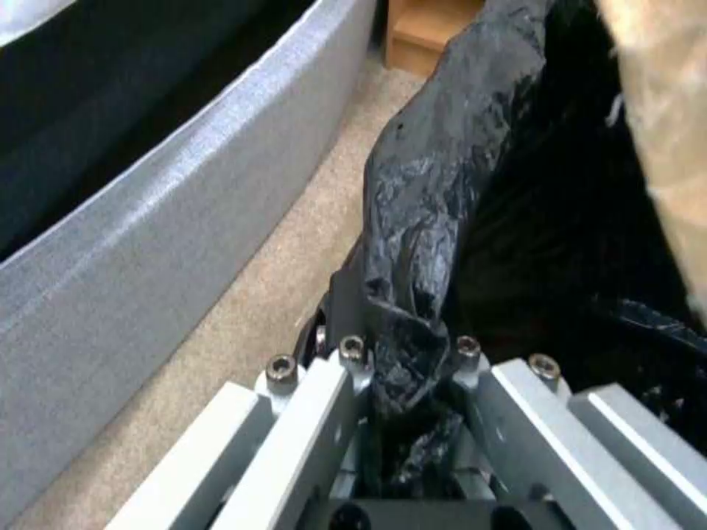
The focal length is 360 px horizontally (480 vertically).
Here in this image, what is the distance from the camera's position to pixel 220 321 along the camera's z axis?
480 mm

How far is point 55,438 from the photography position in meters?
0.357

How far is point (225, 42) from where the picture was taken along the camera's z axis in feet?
1.328

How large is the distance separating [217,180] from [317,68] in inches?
7.97

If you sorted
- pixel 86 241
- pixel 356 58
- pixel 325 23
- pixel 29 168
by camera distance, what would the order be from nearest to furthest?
pixel 29 168 → pixel 86 241 → pixel 325 23 → pixel 356 58

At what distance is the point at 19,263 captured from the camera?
0.295 metres

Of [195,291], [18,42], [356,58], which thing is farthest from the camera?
[356,58]

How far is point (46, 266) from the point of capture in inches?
11.85

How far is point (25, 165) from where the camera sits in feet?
0.910

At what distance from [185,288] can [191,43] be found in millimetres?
204

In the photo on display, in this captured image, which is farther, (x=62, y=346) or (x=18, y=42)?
(x=62, y=346)

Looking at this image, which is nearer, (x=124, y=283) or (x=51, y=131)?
(x=51, y=131)

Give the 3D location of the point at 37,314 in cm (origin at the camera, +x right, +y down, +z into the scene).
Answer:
(-26.4, 3.3, 29.6)

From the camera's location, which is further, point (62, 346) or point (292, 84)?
point (292, 84)

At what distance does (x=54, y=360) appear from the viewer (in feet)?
1.059

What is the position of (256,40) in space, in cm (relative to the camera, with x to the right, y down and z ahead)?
(-12.1, -20.7, 44.5)

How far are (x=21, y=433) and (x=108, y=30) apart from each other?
0.283 meters

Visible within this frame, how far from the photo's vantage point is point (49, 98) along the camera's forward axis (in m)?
0.273

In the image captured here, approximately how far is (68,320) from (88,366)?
0.175 feet

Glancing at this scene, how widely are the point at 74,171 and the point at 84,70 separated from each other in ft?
0.218

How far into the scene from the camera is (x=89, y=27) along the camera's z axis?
279 millimetres

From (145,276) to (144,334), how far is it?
0.062 metres

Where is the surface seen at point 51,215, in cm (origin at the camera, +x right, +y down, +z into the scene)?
(-26.5, -3.1, 30.9)
